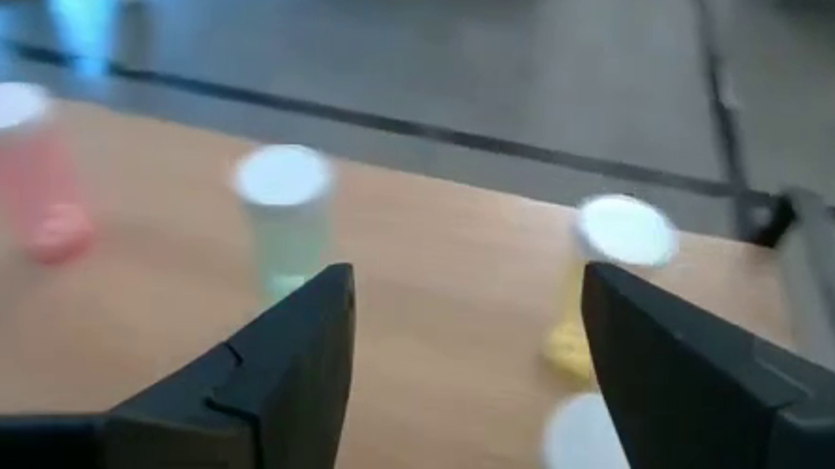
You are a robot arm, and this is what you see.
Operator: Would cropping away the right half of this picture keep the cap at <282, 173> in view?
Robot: yes
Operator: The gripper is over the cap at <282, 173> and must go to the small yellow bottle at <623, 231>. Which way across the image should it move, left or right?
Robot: right
